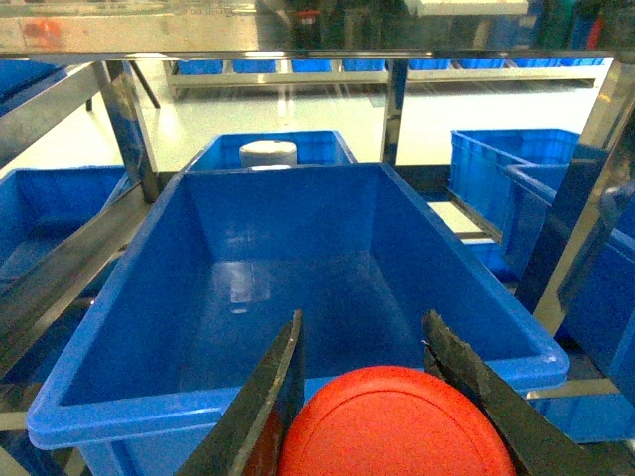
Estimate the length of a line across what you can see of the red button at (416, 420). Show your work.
Physical size ≈ 3.4 cm
Endpoints: (297, 420), (488, 420)
Size in the image = 488 - 297 = 191 px
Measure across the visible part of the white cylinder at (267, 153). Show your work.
Physical size ≈ 13.8 cm
Endpoints: (239, 153), (296, 153)
Size in the image = 296 - 239 = 57 px
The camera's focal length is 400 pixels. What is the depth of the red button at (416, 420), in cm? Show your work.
Depth = focal length · physical size / size in the image = 400 · 3.4 / 191 = 7.1 cm
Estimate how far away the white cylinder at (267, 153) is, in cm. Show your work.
Depth = focal length · physical size / size in the image = 400 · 13.8 / 57 = 96.8 cm
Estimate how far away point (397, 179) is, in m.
0.617
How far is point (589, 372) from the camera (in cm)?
50.0
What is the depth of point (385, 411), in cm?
6.7
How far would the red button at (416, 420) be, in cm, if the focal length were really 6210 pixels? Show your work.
Depth = focal length · physical size / size in the image = 6210 · 3.4 / 191 = 110.5 cm
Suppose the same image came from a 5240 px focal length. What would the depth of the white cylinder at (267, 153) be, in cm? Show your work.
Depth = focal length · physical size / size in the image = 5240 · 13.8 / 57 = 1268.6 cm
